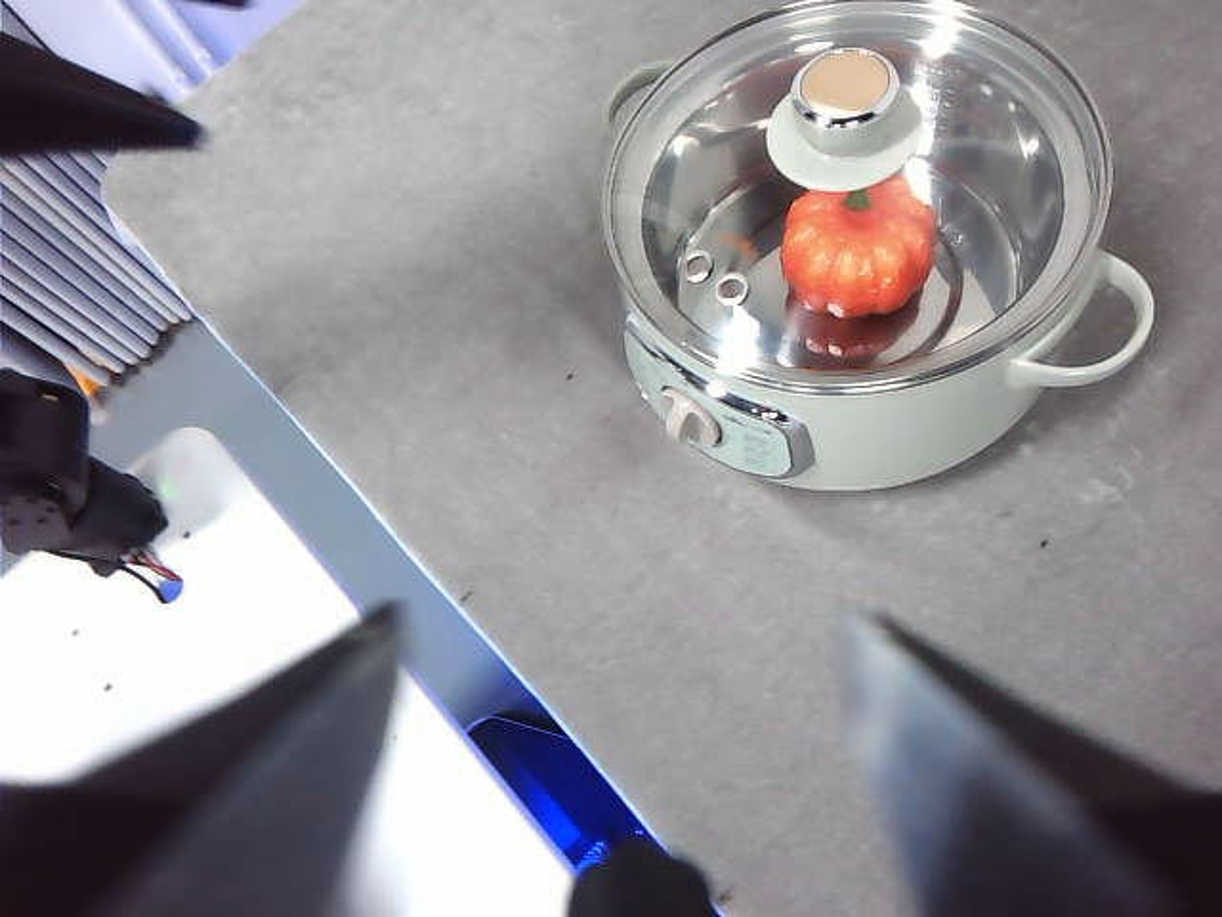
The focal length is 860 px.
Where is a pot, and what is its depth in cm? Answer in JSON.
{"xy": [867, 411], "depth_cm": 39.3}
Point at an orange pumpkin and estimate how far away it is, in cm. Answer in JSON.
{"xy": [856, 245], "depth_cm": 44.8}
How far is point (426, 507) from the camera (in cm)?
55.1
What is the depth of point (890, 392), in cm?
37.8
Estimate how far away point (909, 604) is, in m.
0.47
